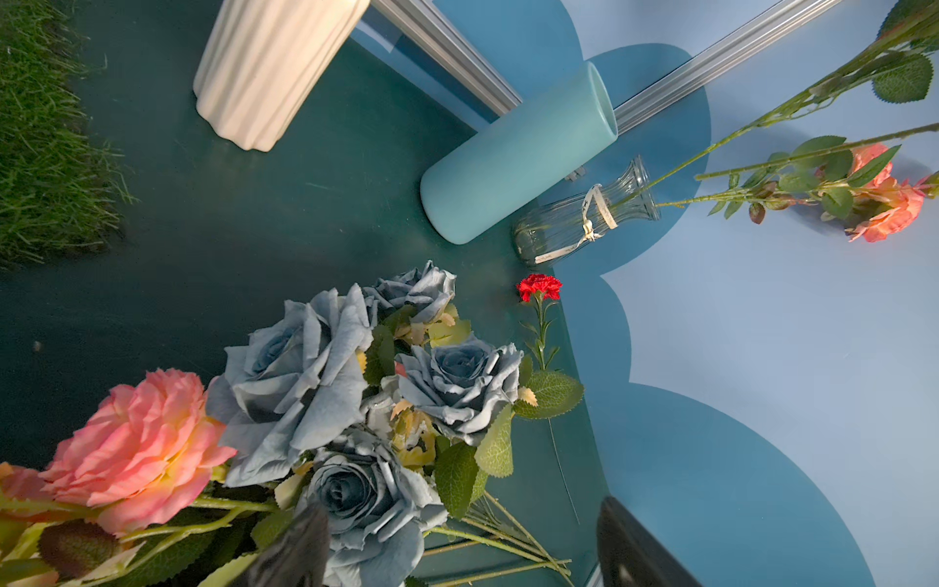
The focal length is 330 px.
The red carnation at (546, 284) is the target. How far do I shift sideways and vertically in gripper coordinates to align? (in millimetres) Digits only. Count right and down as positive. (127, 97)
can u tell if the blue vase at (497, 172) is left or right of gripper right
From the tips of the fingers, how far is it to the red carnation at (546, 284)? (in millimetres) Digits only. 436
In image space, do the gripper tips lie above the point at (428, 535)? Yep
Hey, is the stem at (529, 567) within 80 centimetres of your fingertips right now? Yep
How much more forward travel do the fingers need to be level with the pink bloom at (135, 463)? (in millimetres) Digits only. 29
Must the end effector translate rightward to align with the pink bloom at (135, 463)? Nope
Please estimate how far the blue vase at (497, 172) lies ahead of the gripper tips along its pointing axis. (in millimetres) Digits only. 302
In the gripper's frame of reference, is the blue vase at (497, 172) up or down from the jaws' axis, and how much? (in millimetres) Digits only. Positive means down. -60
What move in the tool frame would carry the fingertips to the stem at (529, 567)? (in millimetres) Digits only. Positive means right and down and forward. (80, 337, 161)
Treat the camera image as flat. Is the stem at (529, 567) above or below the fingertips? Below
